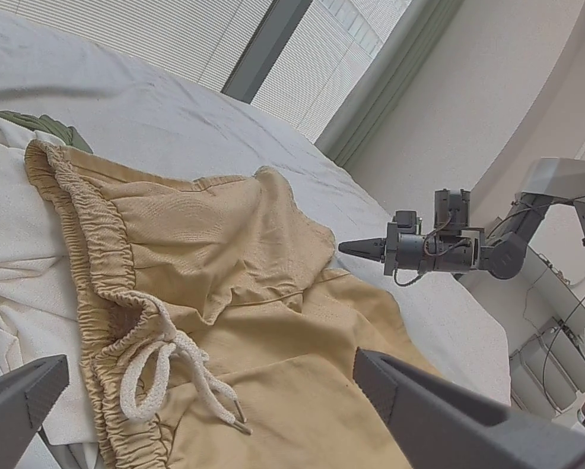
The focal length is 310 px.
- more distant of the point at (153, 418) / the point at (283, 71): point at (283, 71)
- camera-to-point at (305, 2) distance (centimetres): 121.2
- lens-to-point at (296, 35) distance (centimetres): 137.7
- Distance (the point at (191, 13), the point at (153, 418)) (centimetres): 140.2
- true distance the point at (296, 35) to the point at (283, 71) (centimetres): 19.5
